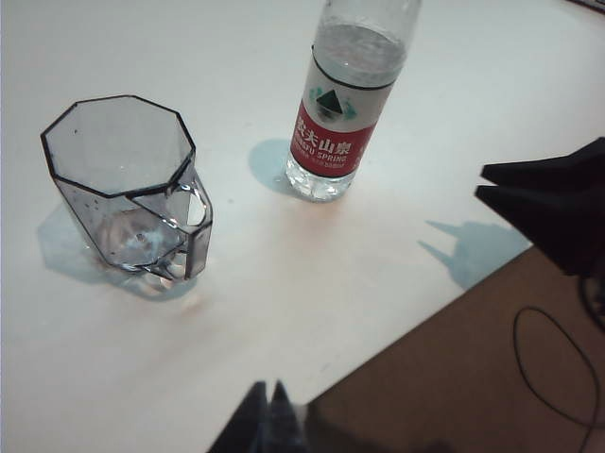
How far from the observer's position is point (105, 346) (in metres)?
0.28

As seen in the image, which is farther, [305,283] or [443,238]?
[443,238]

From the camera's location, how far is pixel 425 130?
0.47 m

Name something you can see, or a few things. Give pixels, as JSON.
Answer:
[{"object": "thin black cable", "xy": [558, 369]}, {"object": "smoky-grey faceted mug", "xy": [128, 184]}]

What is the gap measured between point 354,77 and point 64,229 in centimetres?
23.5

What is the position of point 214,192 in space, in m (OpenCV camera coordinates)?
(-0.082, -0.030, 0.365)

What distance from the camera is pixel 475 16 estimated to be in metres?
0.66

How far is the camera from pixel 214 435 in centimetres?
26.3

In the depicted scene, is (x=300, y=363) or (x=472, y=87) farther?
(x=472, y=87)

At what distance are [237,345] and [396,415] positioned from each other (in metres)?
0.12

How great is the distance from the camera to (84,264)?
306mm

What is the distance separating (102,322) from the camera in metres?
0.29

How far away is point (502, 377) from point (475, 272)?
0.09 meters

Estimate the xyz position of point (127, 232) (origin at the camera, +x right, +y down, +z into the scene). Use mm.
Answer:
(-109, 3, 257)

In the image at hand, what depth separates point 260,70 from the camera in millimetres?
473

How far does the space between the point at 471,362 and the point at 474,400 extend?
2.8cm

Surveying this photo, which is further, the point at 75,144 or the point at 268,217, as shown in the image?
the point at 268,217

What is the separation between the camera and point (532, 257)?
402mm
